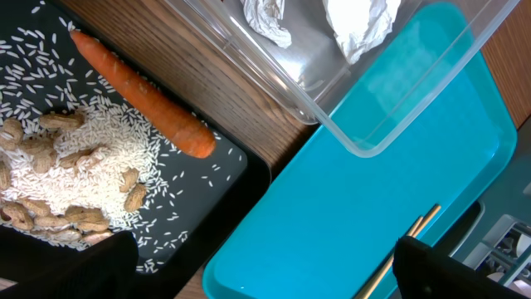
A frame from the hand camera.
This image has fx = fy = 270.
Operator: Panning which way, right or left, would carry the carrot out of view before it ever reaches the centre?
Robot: right
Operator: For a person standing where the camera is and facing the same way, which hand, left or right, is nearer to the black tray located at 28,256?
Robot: left
